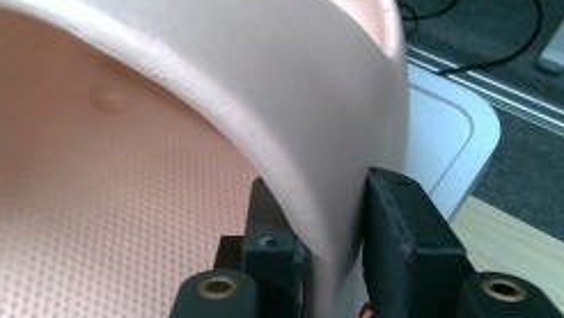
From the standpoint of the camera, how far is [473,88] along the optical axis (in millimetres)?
1342

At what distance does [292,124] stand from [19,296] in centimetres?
10.9

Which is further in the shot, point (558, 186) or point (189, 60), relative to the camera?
point (558, 186)

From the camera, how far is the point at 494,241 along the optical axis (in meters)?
0.367

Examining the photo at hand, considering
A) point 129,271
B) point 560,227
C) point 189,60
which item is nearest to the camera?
point 189,60

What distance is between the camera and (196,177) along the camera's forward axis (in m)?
0.174

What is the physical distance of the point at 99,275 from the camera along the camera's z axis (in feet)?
0.510

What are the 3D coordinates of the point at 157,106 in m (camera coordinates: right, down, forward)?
(-0.044, -0.019, 0.178)

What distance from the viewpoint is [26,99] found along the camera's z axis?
0.151 meters

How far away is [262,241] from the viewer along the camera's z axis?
7.5cm

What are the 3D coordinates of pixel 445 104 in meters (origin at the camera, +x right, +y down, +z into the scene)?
(0.064, -0.021, 0.194)

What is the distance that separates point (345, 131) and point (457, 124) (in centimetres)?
10.7

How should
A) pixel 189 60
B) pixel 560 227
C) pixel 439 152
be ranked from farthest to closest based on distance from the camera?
pixel 560 227
pixel 439 152
pixel 189 60

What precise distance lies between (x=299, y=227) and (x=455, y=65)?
143.1 cm

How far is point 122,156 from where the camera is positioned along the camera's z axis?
17.3 centimetres

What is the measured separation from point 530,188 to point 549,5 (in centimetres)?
68.6

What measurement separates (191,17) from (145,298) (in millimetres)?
103

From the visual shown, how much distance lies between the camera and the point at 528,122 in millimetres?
1263

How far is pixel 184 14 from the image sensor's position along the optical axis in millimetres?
81

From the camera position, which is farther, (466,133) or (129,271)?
(466,133)

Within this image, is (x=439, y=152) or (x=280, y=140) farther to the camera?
(x=439, y=152)

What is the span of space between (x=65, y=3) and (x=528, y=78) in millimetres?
1465

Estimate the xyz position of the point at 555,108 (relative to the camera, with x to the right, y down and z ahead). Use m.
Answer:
(0.706, -0.130, 1.282)
